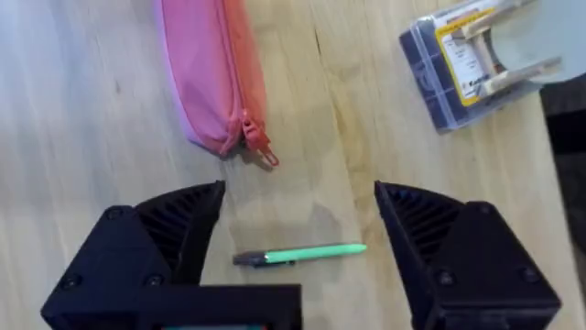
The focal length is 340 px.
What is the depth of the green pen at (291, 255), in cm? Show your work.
True span ≈ 14.2 cm
Endpoints: (233, 261), (364, 249)
Apparent span = √((364 − 233)² + (261 − 249)²) = 132 px
Depth = focal length × true span ÷ apparent span = 340 × 14.2 ÷ 132 = 36.6 cm
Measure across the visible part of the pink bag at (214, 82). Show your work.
True span ≈ 8.2 cm
Endpoints: (174, 91), (262, 73)
Apparent span = √((262 − 174)² + (91 − 73)²) = 90 px
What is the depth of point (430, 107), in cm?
40.9
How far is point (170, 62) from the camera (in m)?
0.301
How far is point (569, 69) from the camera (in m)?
0.342
